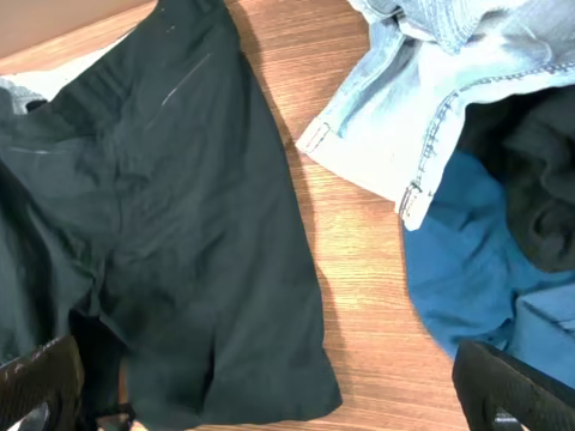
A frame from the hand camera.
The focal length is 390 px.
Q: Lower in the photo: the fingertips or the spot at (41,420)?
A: The spot at (41,420)
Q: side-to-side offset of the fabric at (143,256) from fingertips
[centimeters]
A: Left 16.8 cm
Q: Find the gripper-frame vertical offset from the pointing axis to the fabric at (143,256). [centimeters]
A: Down 17.7 cm
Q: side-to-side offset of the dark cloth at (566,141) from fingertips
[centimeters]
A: Right 20.1 cm
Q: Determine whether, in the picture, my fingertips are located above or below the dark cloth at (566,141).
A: Below
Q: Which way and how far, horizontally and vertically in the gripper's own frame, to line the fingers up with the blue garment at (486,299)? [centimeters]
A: Right 18.0 cm, down 13.5 cm
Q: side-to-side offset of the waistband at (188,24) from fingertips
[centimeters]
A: Left 10.3 cm
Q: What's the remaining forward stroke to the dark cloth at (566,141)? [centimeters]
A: 19.6 cm
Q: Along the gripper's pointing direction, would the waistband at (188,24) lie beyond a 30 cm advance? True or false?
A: True
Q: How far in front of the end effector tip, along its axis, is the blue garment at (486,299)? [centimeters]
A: 20.3 cm
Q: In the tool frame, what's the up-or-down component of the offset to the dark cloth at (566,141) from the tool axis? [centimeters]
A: Up 0.5 cm
